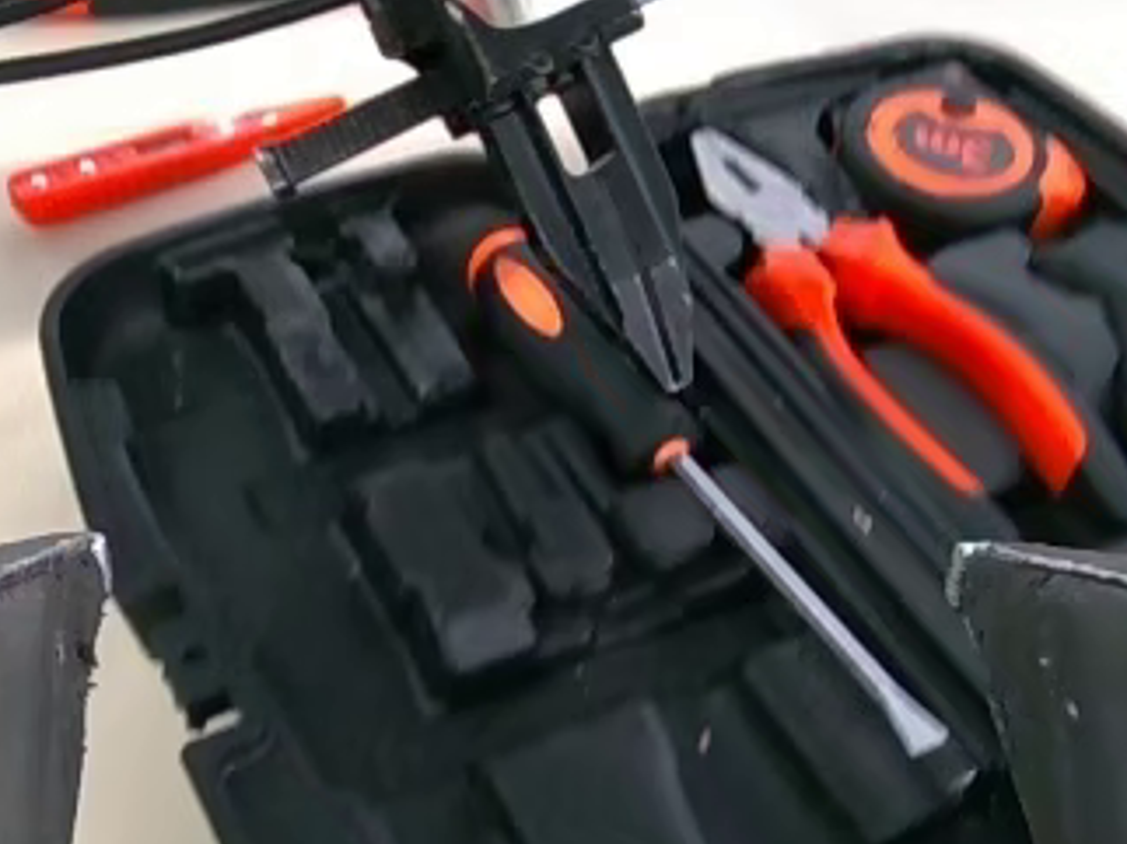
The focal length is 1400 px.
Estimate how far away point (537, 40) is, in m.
0.28
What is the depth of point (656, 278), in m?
0.30
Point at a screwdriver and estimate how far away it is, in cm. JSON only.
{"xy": [547, 334], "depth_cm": 32.1}
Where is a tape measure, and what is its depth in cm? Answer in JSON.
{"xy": [936, 152], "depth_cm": 36.6}
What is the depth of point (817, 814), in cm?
25.4
